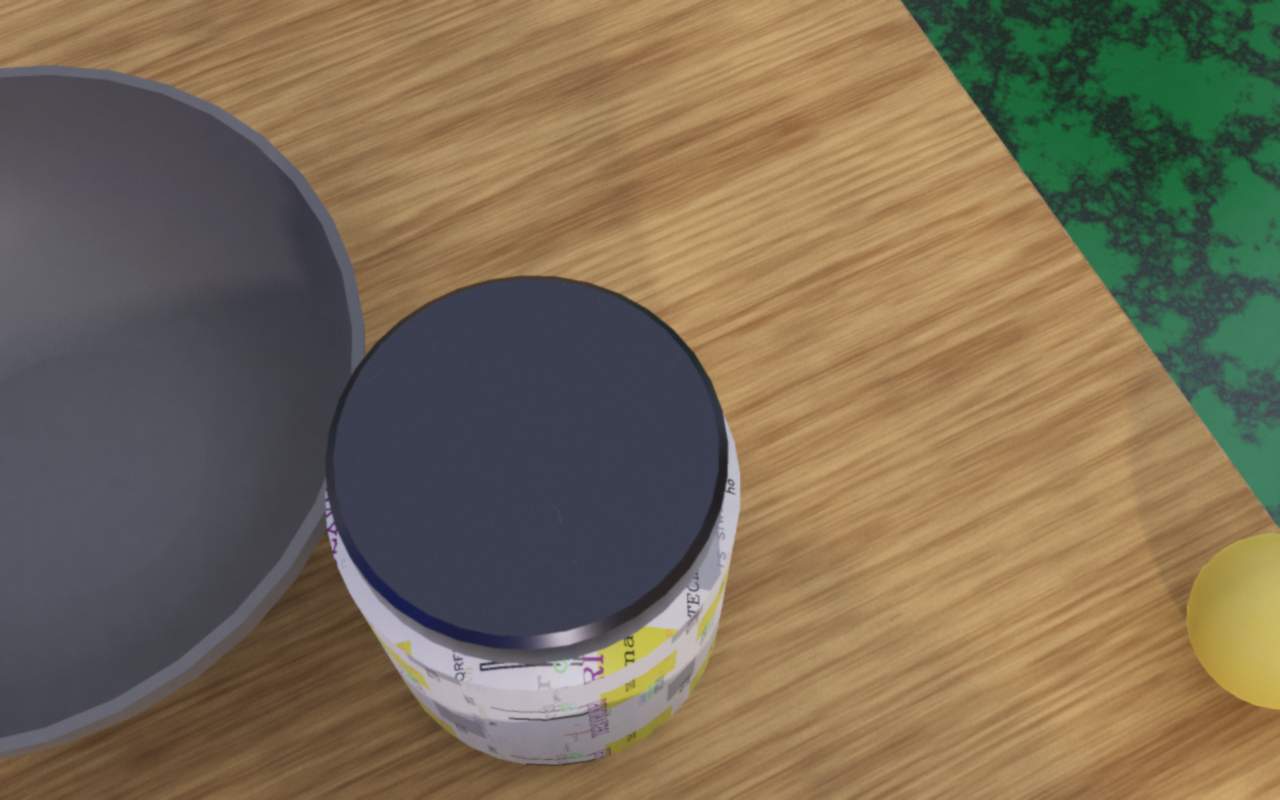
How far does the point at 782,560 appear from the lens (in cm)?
39.1

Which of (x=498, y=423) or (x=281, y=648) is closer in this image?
(x=498, y=423)

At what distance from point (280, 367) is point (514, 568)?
0.475 feet

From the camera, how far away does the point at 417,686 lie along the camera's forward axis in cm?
32.9

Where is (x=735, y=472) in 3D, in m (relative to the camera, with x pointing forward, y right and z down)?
(0.306, 0.020, 0.015)

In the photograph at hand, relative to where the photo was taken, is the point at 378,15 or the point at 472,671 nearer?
the point at 472,671

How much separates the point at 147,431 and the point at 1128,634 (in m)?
0.267

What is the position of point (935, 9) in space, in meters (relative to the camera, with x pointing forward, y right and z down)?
(1.260, 0.253, -0.334)

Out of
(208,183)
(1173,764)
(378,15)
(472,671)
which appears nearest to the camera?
(472,671)

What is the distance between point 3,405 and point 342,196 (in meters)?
0.111

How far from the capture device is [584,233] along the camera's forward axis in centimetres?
43.2

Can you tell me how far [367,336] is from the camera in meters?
0.418

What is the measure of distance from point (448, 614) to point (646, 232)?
0.185m

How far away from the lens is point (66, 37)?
0.460 meters

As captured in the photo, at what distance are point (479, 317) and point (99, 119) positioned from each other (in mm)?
153

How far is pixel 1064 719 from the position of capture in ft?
1.226

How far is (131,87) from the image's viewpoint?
37.7cm

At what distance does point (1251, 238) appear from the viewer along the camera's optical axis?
1.168 m

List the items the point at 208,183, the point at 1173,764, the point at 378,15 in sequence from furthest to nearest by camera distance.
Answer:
the point at 378,15 > the point at 208,183 > the point at 1173,764

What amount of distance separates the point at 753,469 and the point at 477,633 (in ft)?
0.473

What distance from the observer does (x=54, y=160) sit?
39.9 cm

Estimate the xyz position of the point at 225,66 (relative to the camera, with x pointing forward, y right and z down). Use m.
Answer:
(0.456, -0.128, -0.103)

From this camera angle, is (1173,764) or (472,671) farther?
(1173,764)
